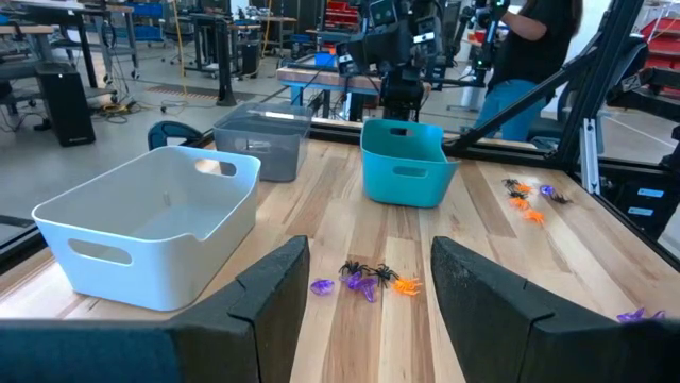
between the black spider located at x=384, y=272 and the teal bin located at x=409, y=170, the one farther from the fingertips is the teal bin.
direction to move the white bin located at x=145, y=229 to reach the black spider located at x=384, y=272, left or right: right
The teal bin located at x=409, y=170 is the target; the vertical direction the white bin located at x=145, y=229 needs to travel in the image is up.
